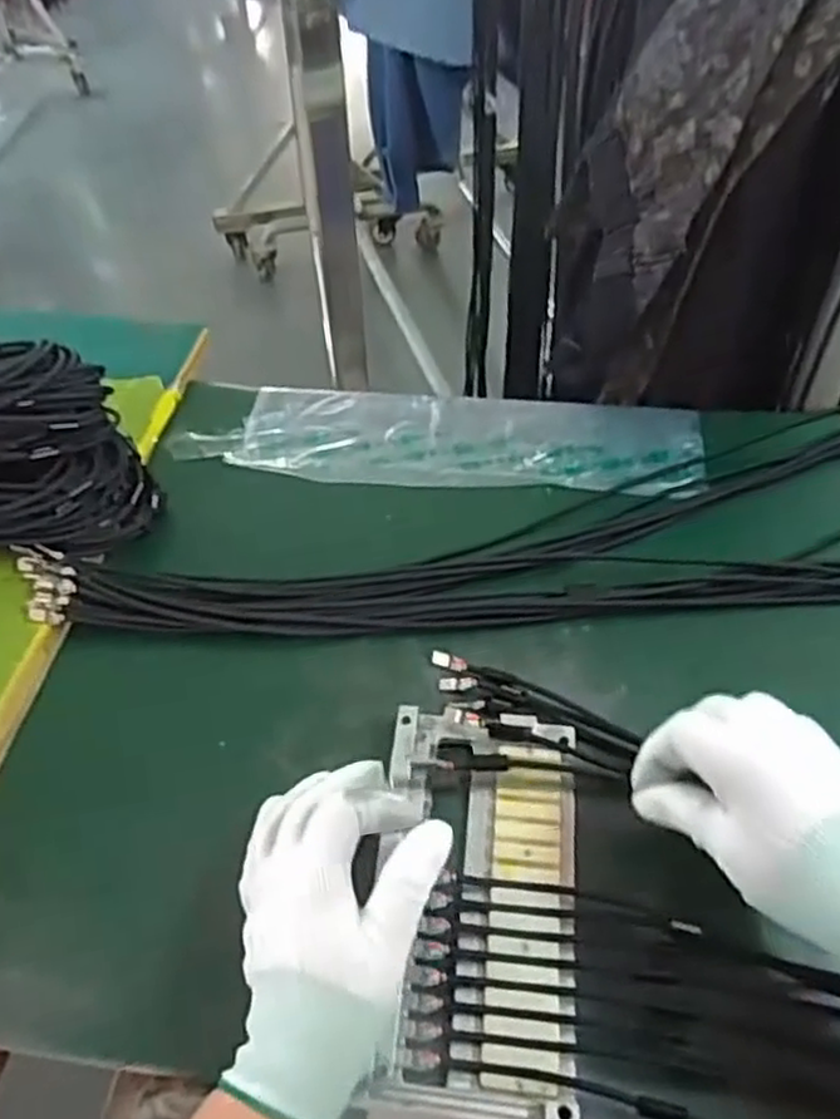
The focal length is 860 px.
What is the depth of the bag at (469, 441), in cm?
65.6
